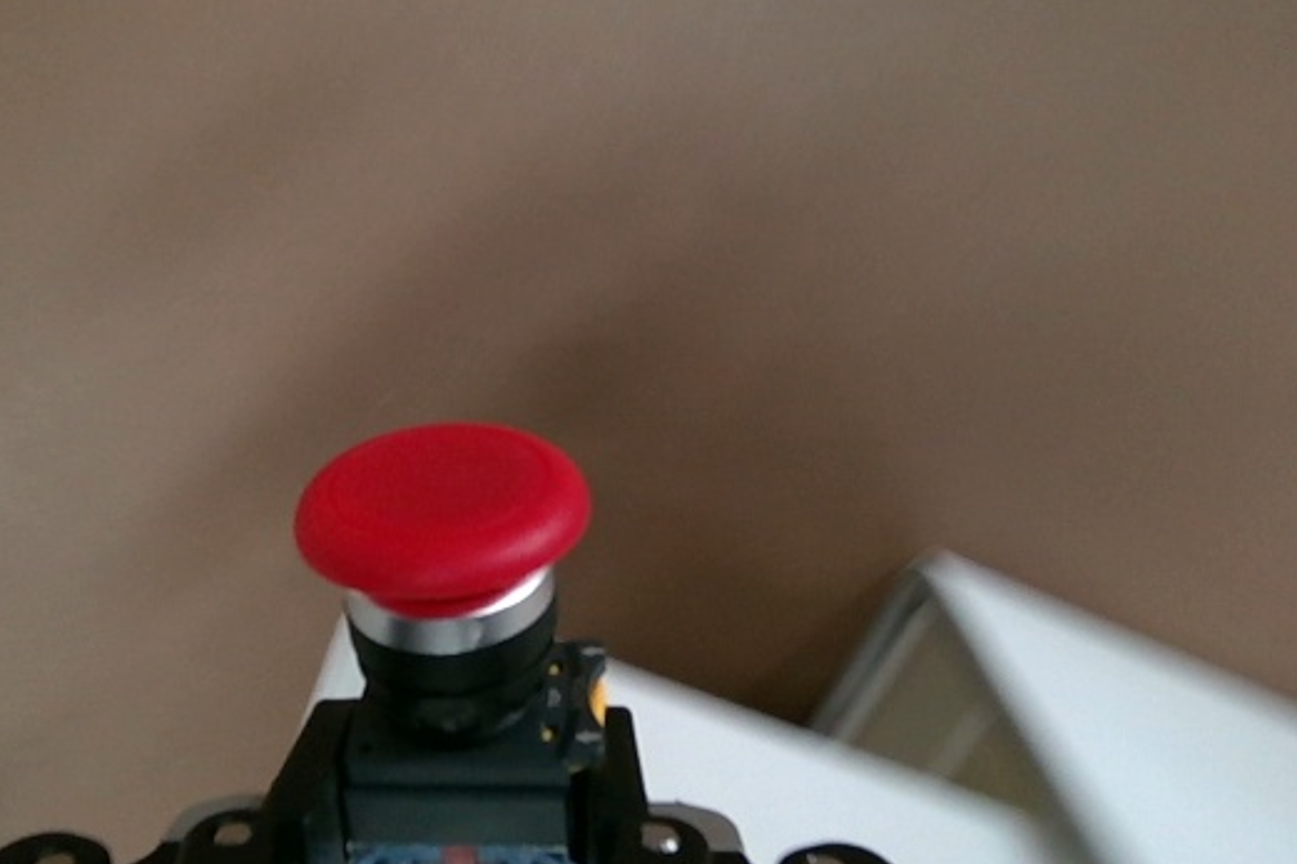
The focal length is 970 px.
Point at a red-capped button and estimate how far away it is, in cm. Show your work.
Pixel: (426, 519)
Edges: (297, 520), (586, 520)
Size in pixels = 586 - 297 = 289 px
True size ≈ 3.8 cm
Distance = focal length * true size / size in pixels = 970 * 3.8 / 289 = 12.8 cm
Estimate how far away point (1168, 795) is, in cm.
29.4
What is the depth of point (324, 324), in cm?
37.7
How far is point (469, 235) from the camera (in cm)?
36.1
